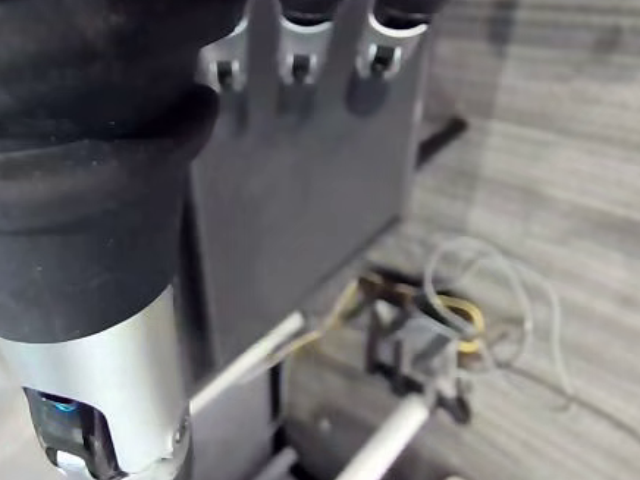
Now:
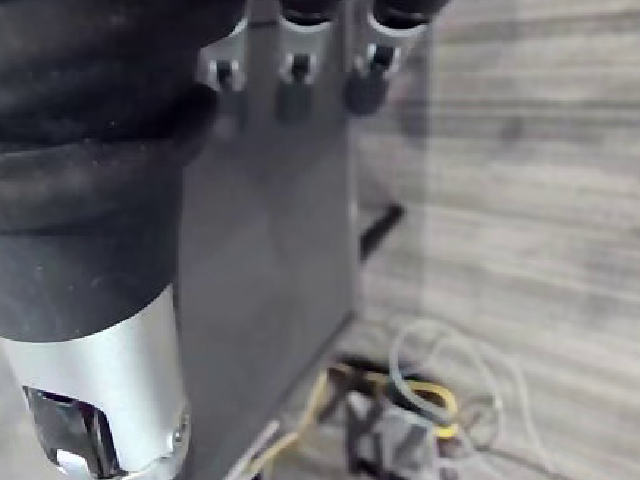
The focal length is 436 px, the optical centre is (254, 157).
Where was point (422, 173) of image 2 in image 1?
[494, 85]
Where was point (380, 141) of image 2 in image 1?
[455, 47]
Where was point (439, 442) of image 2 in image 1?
[459, 355]
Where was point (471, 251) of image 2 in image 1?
[531, 173]
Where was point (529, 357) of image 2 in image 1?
[570, 284]
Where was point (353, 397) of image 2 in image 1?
[379, 305]
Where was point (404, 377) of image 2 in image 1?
[436, 292]
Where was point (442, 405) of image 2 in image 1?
[469, 321]
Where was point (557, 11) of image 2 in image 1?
out of view
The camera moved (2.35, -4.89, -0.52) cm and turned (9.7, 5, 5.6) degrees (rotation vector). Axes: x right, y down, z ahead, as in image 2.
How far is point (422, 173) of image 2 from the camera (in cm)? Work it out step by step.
Same point in image 1: (494, 85)
Lens distortion: small
Corrected for the turn = (494, 85) rotated by (-9.7, -5, -5.6) degrees = (439, 141)
Parallax in y = 141 - 173 = -32 px
Pixels from centre = 141 - 157 = -16 px
Depth = (focal length · move down - pixels from centre · move ahead) / parallax = (436 · (-4.89) - (-16) · (-0.52)) / (-32) = (-2132.04 - 8.32) / (-32) = -2140.36 / (-32) = 66.9 cm
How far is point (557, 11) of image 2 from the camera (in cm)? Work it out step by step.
Same point in image 1: out of view, so can't triangulate
Estimated depth ≈ 51.9 cm
